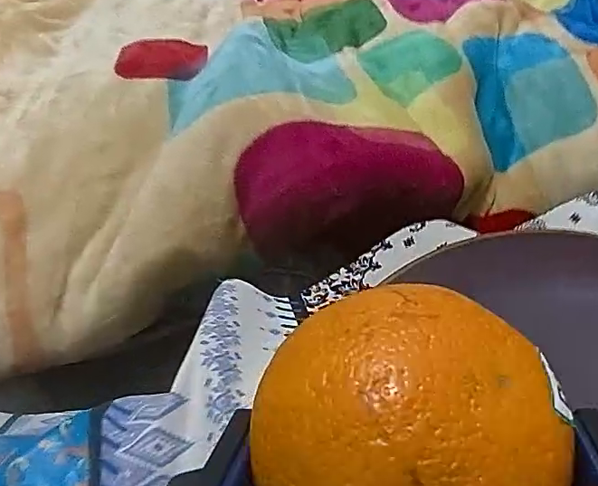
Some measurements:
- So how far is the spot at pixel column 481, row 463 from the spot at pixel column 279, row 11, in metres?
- 0.601 m
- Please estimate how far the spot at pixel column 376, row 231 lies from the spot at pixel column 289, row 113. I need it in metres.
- 0.095 m
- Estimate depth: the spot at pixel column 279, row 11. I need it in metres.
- 0.598 m
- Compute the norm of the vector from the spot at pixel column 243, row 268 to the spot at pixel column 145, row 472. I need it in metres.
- 0.182 m
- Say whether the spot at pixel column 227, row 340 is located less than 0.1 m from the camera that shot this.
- no
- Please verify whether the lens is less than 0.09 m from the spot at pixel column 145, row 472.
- no
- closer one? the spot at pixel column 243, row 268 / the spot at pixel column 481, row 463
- the spot at pixel column 481, row 463
